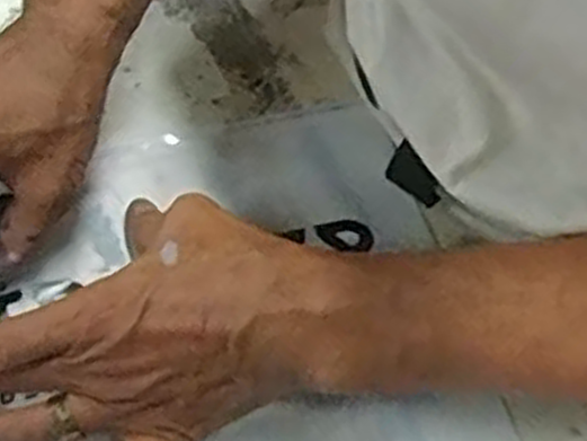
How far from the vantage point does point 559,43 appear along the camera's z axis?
0.29 m

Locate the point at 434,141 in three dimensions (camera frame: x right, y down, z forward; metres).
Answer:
(0.054, -0.031, 0.371)

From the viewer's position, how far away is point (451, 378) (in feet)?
1.10

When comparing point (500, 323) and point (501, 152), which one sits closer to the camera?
point (500, 323)

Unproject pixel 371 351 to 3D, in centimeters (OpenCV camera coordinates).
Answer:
(2.7, 4.7, 33.6)

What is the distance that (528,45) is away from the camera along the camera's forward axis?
0.30 meters

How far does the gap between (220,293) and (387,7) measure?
0.14 meters

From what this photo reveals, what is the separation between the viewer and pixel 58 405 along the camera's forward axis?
13.98 inches

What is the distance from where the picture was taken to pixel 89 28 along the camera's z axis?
1.242 feet

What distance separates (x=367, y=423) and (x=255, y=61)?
201 mm

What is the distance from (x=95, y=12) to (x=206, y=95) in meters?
0.11

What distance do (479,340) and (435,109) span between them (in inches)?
3.80

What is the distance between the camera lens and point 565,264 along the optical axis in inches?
12.93

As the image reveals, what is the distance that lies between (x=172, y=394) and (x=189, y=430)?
18 mm

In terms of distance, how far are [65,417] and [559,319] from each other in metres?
0.19

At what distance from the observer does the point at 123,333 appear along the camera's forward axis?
348mm

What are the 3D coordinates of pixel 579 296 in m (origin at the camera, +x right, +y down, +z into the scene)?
(0.093, 0.025, 0.318)

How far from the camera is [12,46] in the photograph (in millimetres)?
373

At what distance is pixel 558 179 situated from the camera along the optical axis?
36.8 cm
